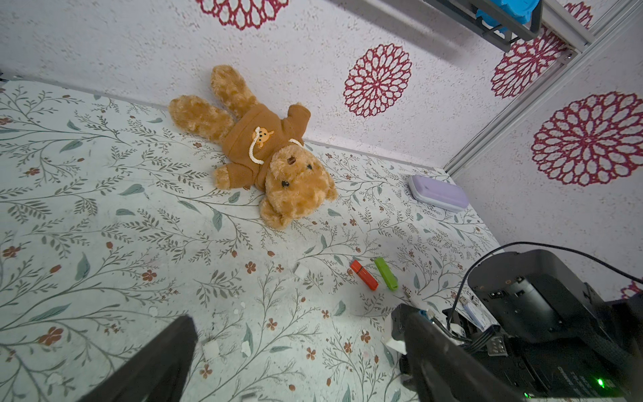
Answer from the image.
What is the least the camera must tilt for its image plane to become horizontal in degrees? 47 deg
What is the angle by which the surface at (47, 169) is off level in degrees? 0 deg
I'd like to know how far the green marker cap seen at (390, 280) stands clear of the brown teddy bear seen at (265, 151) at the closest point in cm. 13.0 centimetres
